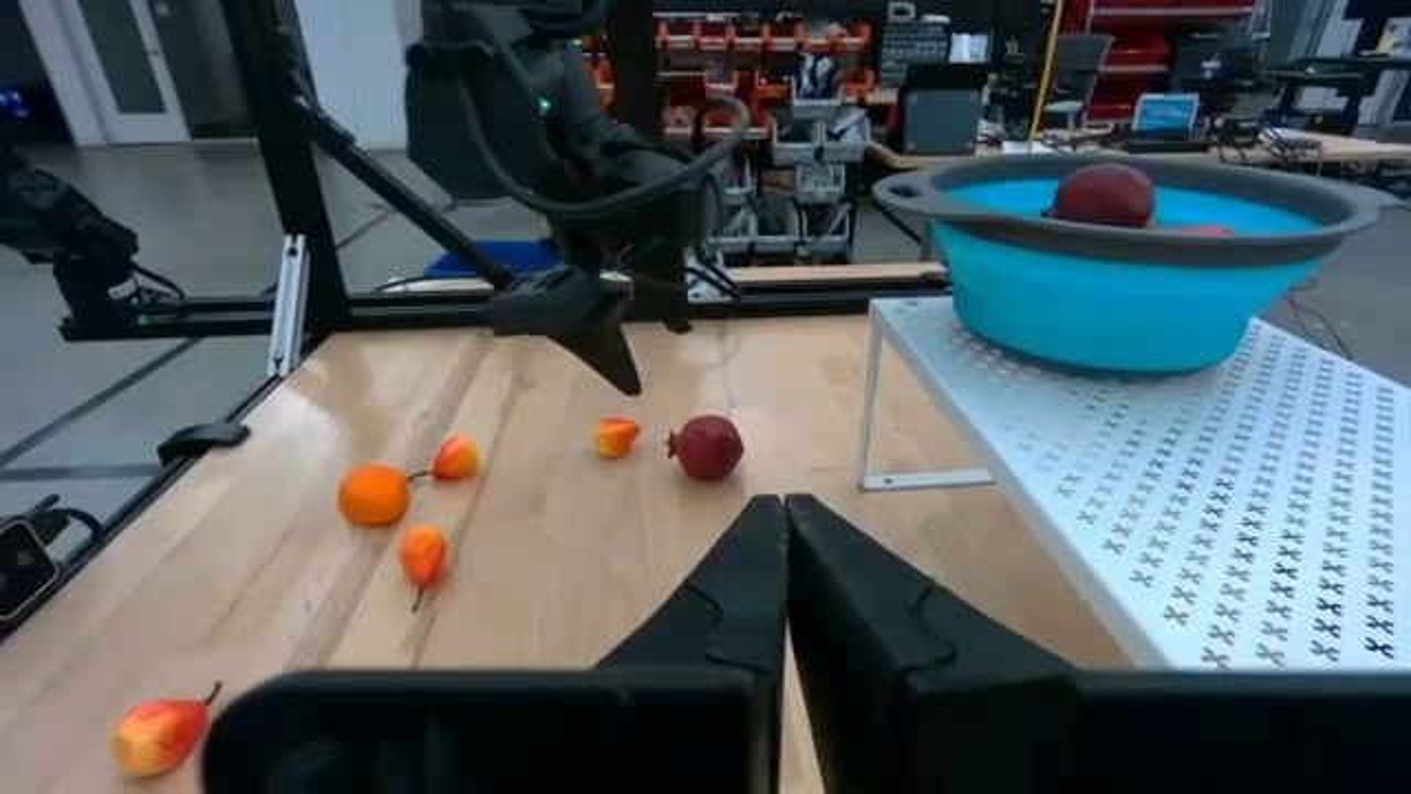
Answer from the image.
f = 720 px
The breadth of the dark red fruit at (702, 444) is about 4.7 centimetres.
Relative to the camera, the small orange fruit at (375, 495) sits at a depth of 46.9 centimetres.
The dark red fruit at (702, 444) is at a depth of 50.4 centimetres.
